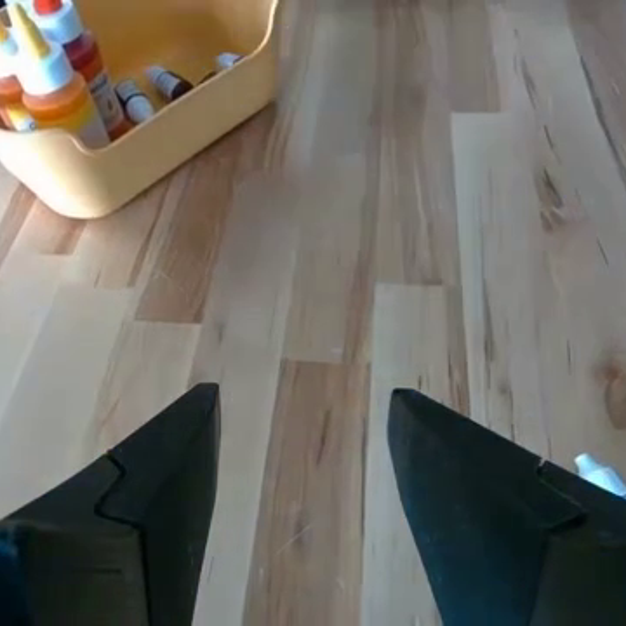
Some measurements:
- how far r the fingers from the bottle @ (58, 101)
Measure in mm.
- About 253 mm.
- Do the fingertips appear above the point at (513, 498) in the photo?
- Yes.
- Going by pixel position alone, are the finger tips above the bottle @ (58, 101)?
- No.
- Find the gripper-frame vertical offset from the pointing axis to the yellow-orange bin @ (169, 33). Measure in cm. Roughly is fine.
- 11 cm up.
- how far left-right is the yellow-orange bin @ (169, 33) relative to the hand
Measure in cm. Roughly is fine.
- 8 cm to the left.
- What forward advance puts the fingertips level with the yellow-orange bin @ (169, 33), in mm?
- About 380 mm.
